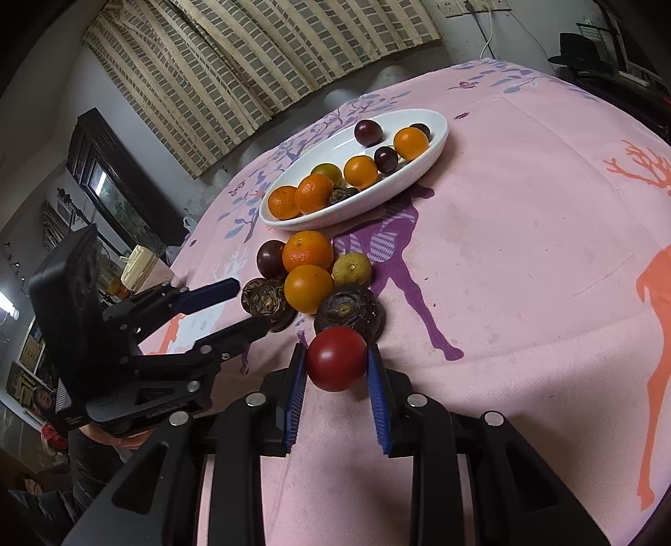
Out of the surface at [326, 248] and the surface at [225, 334], which one is the farther away? Reply in plain English.
From the camera's viewpoint, the farther of the surface at [326, 248] and the surface at [225, 334] is the surface at [326, 248].
how much further is the surface at [211, 229] than the surface at [403, 135] from the cam
Reply in plain English.
The distance from the camera to the surface at [211, 229] minus the distance to the surface at [403, 135] comes out to 0.306 meters.
How much is the distance from the surface at [409, 174] to the surface at [211, 229]? Reply in plain English.
A string stretched from the surface at [409, 174] to the surface at [211, 229] would measure 0.485 meters.
How far does the camera sit from the surface at [409, 174]? Reply in plain English.
Measured from the camera, the surface at [409, 174] is 0.193 meters away.
What distance separates the surface at [237, 305] from the camera? Reply in plain English.
The distance between the camera and the surface at [237, 305] comes out to 0.269 meters.
what depth is the surface at [406, 431] at
Reply in plain English.
The estimated depth of the surface at [406, 431] from the camera is 0.069 meters.
